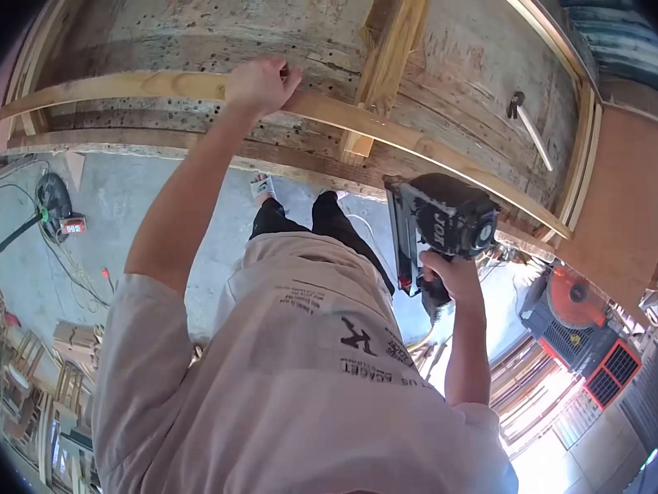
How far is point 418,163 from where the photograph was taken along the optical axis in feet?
1.727

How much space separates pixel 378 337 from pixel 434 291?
0.159m

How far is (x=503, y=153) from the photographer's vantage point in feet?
1.848

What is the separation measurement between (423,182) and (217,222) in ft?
3.764

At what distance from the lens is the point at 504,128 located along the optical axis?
528 mm

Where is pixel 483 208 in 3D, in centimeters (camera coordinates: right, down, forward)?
(16.6, -4.3, 23.3)

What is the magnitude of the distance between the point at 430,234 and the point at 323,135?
0.299 metres

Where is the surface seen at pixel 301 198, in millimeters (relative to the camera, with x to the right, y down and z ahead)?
(-134, -237, 1212)

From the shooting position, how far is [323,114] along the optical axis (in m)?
0.360

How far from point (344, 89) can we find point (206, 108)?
0.271 metres

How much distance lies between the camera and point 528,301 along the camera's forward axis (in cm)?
227.5

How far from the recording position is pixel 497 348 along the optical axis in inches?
107.71

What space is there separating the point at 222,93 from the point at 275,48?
0.164 metres

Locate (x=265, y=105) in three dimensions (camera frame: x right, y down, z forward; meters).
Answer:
(-0.088, -0.192, 0.297)

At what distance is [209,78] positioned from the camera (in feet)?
0.934

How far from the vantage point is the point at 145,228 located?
21.5 centimetres

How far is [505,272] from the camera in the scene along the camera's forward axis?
6.273 feet
